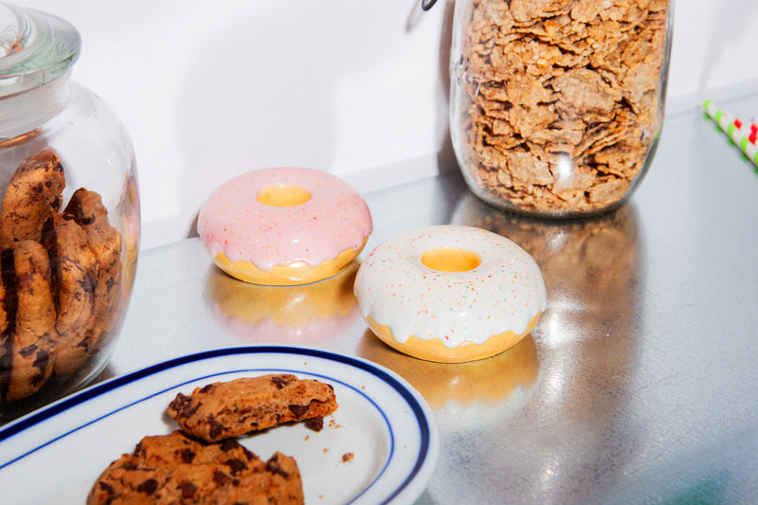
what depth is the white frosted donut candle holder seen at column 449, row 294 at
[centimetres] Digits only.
55.7
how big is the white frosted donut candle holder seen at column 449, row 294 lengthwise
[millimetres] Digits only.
95
